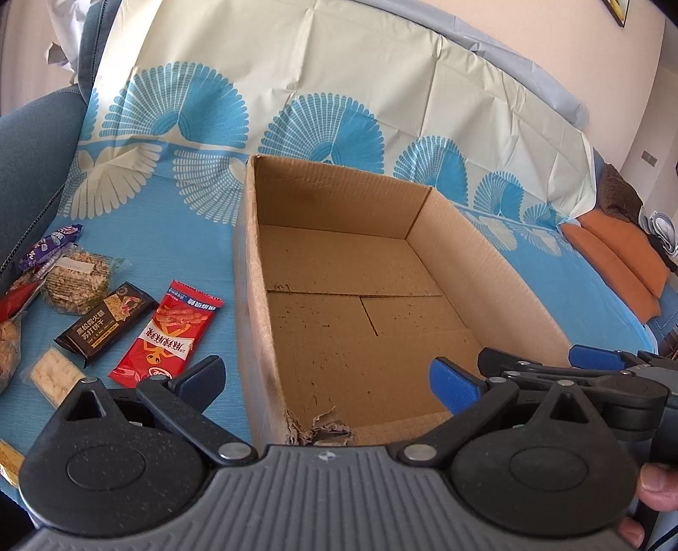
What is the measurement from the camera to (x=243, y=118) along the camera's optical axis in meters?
0.487

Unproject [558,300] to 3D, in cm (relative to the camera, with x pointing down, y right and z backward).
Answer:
(3.9, 53.7, -59.8)

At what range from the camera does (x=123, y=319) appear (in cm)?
26.1

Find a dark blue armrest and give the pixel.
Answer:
(30, 143)

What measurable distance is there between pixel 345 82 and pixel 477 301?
485 millimetres

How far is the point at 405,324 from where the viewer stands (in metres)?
0.361

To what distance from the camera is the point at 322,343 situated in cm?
30.8

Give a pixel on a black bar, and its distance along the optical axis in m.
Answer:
[106, 324], 0.248 m

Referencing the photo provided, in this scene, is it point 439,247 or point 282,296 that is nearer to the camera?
point 282,296

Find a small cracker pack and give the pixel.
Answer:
(53,374)

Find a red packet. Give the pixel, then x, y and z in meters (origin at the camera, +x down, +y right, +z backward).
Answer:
[169,334], at (0.049, -0.156, -0.277)

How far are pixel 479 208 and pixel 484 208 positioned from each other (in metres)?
0.031

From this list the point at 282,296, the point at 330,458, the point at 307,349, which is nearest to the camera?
the point at 330,458

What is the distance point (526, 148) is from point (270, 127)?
0.799 metres

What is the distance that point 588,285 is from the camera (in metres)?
0.739

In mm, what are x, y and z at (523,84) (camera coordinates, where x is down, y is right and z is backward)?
(-626, 609, -702)

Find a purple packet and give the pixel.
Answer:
(51, 246)

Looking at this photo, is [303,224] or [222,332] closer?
[222,332]

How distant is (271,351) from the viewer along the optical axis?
6.20 inches

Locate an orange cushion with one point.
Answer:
(614, 263)

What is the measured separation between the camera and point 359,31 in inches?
20.02

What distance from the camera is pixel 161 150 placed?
16.97 inches

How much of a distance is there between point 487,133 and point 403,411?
79.8 cm
